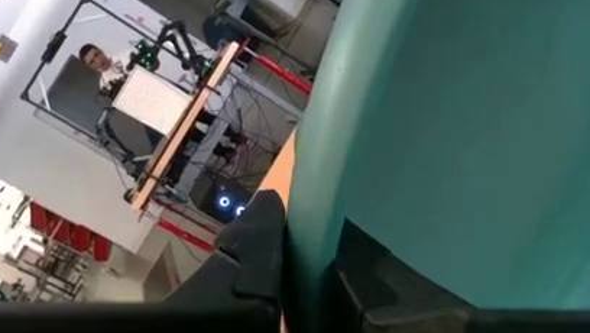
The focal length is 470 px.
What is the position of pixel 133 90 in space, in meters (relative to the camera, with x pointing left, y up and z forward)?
(1.095, 0.514, 3.039)

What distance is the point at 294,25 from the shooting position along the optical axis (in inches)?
148.89

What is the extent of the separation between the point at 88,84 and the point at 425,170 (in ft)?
11.763

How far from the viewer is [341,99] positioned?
72 mm

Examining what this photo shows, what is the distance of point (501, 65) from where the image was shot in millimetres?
148

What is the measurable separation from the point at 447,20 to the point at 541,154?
74mm

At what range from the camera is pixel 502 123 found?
0.516ft

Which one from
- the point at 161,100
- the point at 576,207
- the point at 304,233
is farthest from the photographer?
the point at 161,100

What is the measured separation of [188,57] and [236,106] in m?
0.488

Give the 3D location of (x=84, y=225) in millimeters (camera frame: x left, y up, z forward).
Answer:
(2429, -679, 5166)

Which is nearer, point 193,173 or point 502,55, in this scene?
point 502,55

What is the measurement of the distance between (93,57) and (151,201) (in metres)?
1.193

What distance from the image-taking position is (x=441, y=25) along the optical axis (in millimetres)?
126

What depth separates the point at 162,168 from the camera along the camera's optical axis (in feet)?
9.541

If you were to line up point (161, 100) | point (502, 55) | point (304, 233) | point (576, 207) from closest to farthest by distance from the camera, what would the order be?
point (304, 233) → point (502, 55) → point (576, 207) → point (161, 100)

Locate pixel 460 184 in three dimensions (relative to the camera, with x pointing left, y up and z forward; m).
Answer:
(-0.051, -0.005, 0.154)

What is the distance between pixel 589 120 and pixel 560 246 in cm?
5.0

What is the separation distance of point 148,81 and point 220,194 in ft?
3.097

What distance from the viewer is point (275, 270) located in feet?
0.233

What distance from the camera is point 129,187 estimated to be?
3.257m

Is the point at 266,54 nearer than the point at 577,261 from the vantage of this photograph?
No

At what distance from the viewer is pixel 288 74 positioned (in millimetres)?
3179
